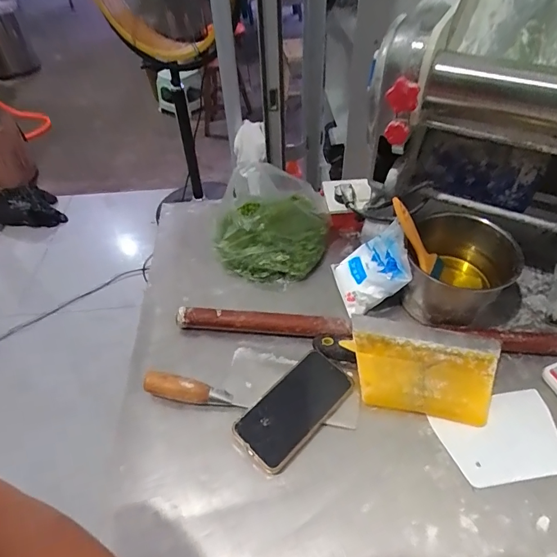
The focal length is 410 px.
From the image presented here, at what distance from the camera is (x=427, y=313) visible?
1.941 feet

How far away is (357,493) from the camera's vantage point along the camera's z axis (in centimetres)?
46.1

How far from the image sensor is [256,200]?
0.734 metres

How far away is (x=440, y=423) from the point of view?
0.508 meters

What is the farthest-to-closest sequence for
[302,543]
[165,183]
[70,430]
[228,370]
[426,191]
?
1. [165,183]
2. [70,430]
3. [426,191]
4. [228,370]
5. [302,543]

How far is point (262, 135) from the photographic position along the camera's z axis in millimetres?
1005

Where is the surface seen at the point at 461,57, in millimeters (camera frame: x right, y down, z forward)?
(222, -269, 495)

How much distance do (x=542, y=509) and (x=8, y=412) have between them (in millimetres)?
1711

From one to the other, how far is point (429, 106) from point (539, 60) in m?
0.136

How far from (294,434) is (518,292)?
1.394 ft

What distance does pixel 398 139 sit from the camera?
1.642ft

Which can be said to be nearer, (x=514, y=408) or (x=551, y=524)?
(x=551, y=524)

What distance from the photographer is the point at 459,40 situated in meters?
0.521

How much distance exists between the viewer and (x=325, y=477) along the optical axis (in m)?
0.473

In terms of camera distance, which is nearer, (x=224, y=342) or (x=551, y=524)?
(x=551, y=524)

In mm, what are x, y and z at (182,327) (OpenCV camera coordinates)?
(-147, 74, 621)

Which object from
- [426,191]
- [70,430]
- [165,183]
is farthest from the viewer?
[165,183]

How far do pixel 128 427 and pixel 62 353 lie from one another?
1.257 meters

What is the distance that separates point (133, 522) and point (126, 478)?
48mm

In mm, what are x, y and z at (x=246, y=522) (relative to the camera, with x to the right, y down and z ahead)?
(-35, 266, 444)

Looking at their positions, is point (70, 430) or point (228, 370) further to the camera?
point (70, 430)

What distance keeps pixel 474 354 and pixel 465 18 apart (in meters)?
0.440

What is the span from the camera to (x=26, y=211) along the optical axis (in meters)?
1.890
